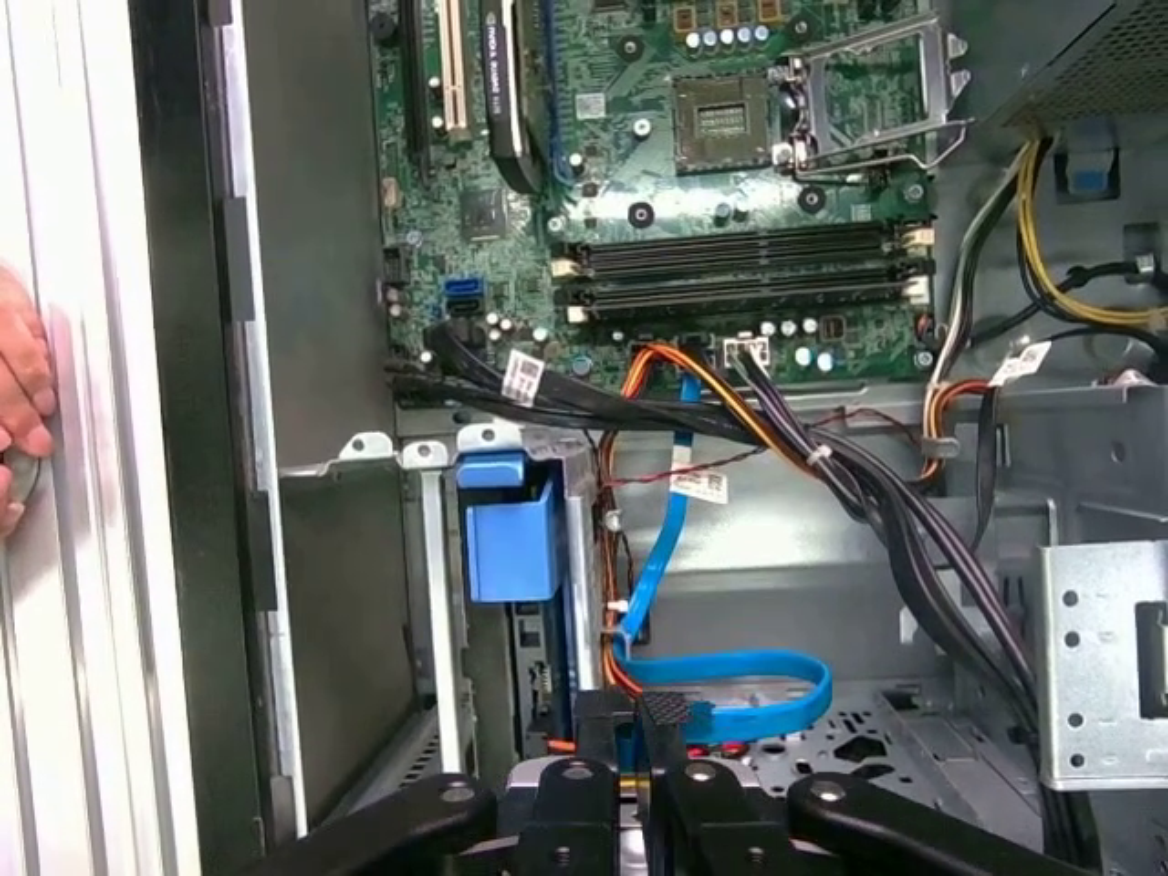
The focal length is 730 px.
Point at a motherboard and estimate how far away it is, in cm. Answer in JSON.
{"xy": [617, 174], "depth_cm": 32.8}
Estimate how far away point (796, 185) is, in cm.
32.0
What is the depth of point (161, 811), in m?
0.382
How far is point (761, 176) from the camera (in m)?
0.321
